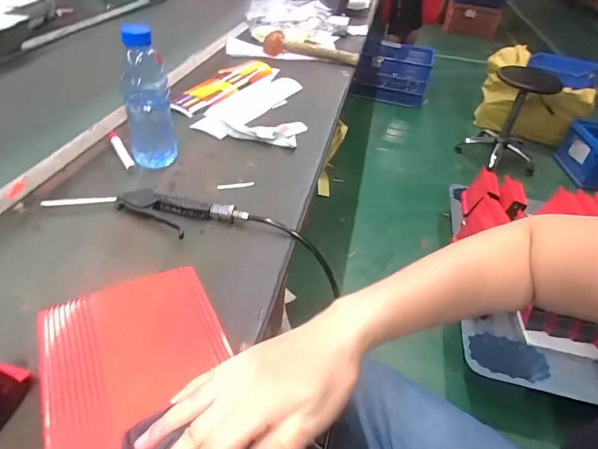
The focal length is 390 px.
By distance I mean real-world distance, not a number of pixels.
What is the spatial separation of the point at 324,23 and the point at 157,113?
855 mm

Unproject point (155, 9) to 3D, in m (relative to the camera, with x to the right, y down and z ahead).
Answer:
(-0.501, -0.752, 1.375)

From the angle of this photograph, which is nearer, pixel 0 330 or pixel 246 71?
pixel 0 330

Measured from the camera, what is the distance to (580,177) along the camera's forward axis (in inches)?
78.00

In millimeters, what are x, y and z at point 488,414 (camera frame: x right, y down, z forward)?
(530, 530, 1100)

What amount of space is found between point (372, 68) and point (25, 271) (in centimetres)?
233.0

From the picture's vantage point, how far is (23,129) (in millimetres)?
956

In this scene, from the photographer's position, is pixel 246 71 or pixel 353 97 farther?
pixel 353 97

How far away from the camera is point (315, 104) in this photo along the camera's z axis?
0.925m

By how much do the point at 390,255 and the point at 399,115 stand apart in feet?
3.972

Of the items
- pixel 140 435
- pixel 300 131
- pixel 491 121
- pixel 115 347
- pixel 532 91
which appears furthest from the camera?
pixel 491 121

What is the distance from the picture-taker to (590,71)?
2.034 meters

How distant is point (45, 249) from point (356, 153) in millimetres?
1715

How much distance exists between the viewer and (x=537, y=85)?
189.4 centimetres

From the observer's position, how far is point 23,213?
540 mm

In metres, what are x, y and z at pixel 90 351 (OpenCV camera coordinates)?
(-0.175, 0.107, 0.330)

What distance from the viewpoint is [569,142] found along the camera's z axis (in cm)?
201.0

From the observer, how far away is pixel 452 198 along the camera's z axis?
1716 millimetres

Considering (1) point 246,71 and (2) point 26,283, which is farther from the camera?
(1) point 246,71

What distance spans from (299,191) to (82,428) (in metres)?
0.429

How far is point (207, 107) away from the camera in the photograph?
824 mm

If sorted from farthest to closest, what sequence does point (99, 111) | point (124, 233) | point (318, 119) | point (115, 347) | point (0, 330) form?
point (99, 111) → point (318, 119) → point (124, 233) → point (0, 330) → point (115, 347)

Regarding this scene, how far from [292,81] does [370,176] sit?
107.9cm
